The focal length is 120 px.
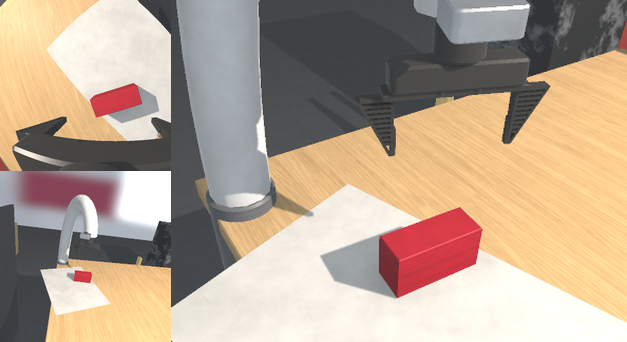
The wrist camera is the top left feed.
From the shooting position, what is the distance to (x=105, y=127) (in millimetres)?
315

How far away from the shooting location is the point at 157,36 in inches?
9.65

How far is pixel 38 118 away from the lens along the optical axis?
378 millimetres

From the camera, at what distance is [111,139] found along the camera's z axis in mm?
314

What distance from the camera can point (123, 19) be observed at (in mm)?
267

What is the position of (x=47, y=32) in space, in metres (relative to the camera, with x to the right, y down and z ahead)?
(-0.130, -0.165, 0.334)

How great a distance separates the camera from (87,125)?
1.080 feet

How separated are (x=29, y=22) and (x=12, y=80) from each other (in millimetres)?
221

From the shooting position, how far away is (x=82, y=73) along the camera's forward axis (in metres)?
0.313

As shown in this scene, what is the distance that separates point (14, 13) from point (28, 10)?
9.9 cm

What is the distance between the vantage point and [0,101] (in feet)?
1.446

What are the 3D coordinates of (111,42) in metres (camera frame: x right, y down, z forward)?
(0.064, -0.113, 0.283)

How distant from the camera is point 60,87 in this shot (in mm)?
338

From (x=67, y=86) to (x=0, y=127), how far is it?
0.482 meters

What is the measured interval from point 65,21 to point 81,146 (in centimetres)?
34.4

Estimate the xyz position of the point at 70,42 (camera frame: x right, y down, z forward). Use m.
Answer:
(-0.047, -0.122, 0.314)
